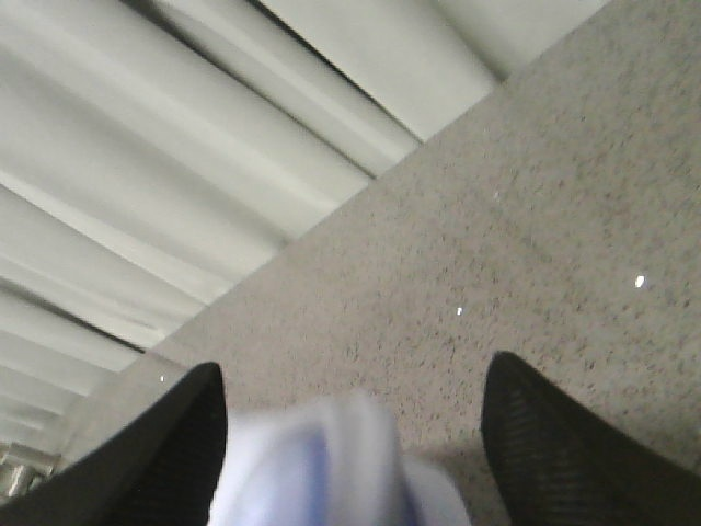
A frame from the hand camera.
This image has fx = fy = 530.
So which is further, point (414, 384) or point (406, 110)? point (406, 110)
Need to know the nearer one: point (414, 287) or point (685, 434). point (685, 434)
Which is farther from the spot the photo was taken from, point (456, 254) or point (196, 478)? point (456, 254)
